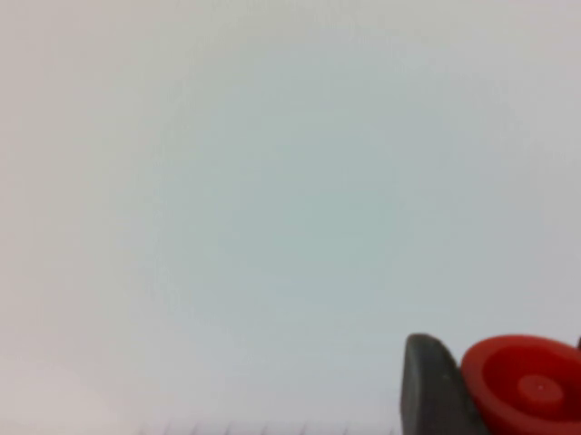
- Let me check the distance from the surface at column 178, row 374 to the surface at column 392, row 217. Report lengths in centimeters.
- roughly 25.3cm
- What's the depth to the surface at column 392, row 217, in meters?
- About 0.431m from the camera.
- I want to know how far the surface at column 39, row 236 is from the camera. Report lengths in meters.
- Approximately 0.518m.
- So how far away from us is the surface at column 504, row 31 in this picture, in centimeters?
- 39.7cm.
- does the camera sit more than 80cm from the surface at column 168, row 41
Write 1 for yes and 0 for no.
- 0
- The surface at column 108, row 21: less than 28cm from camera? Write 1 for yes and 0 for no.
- 0
